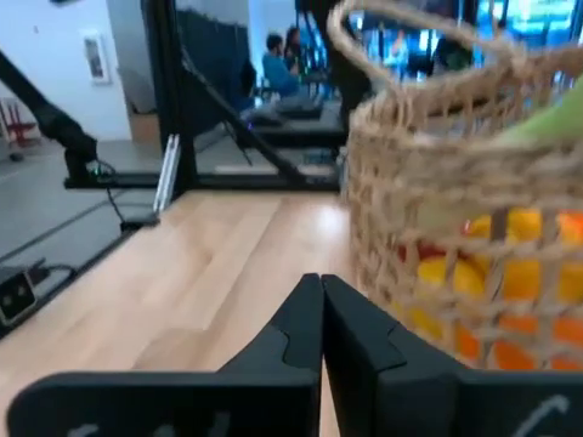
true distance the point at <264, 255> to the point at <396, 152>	328 mm
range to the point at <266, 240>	556 mm
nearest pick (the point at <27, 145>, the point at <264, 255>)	the point at <264, 255>
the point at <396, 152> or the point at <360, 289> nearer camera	the point at <396, 152>
